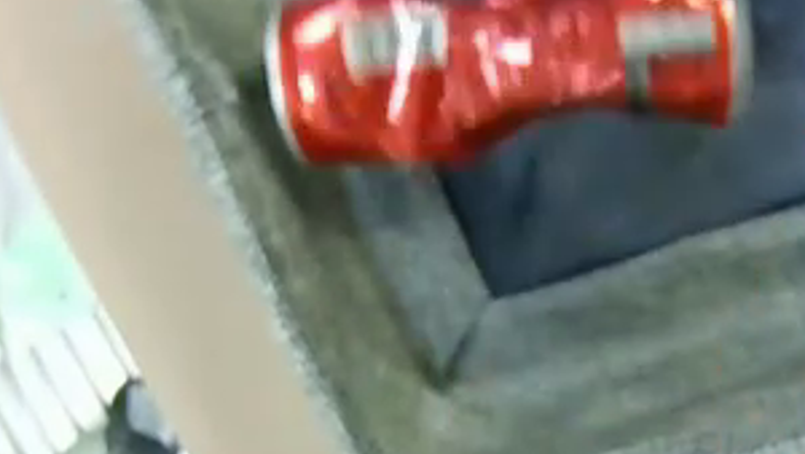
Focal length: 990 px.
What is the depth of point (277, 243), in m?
0.264
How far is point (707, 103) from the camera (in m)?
0.244
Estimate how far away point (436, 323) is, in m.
0.325
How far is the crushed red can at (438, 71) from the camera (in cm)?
26.2
